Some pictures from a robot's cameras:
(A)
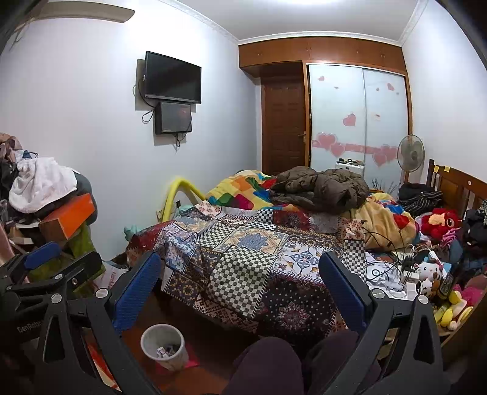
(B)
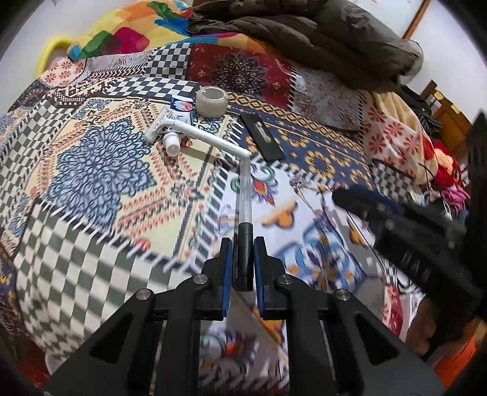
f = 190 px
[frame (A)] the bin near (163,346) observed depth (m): 0.6
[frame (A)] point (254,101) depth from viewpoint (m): 3.0
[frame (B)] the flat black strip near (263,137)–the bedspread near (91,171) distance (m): 0.2
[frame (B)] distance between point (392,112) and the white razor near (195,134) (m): 0.5
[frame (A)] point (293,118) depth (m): 2.9
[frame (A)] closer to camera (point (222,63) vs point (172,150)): point (172,150)
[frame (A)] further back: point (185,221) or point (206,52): point (206,52)
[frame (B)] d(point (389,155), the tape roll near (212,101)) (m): 0.3
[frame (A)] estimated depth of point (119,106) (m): 1.1
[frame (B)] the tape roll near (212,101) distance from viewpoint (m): 0.2
